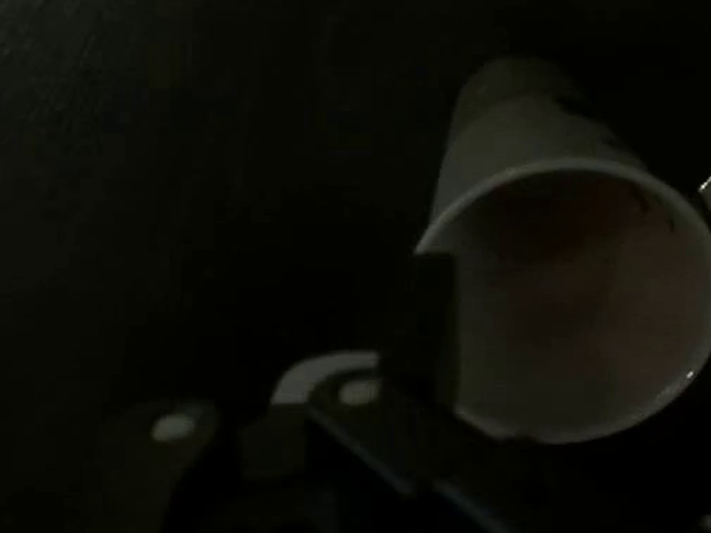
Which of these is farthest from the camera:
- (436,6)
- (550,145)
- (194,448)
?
(436,6)

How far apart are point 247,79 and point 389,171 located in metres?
0.074

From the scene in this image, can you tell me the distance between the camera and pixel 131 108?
0.466 meters

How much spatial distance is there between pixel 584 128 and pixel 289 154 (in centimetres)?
18.2

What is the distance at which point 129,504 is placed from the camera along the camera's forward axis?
0.341 feet

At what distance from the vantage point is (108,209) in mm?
489

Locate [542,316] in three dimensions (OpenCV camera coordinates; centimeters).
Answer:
(7.0, 1.9, 38.5)

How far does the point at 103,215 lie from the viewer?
19.33 inches

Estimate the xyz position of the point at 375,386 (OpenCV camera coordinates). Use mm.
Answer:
(3, 14, 121)

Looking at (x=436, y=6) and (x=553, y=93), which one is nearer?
(x=553, y=93)

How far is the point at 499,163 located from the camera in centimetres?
29.1

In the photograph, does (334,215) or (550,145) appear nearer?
(550,145)

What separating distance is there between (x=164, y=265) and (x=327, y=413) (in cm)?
39.4

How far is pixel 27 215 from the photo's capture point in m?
0.493

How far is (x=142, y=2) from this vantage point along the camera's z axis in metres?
0.443

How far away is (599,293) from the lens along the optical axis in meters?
0.377

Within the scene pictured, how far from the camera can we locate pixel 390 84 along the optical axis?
0.453m

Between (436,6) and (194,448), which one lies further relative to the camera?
(436,6)

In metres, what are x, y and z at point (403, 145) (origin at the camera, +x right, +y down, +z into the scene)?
(0.022, -0.055, 0.466)

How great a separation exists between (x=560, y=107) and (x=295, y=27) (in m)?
0.141

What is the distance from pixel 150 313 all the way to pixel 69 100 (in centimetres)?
10.8

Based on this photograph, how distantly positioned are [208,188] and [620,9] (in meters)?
0.201

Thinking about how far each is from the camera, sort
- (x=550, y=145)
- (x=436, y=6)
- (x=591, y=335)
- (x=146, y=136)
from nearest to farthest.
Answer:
1. (x=550, y=145)
2. (x=591, y=335)
3. (x=436, y=6)
4. (x=146, y=136)
